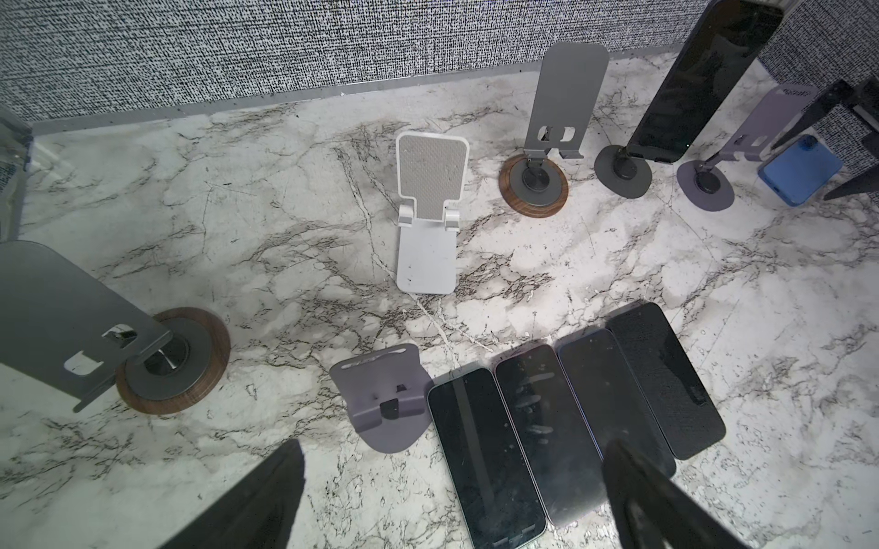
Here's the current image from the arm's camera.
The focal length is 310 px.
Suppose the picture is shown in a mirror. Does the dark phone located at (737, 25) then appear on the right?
No.
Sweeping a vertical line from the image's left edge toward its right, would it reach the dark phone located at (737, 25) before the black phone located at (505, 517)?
No.
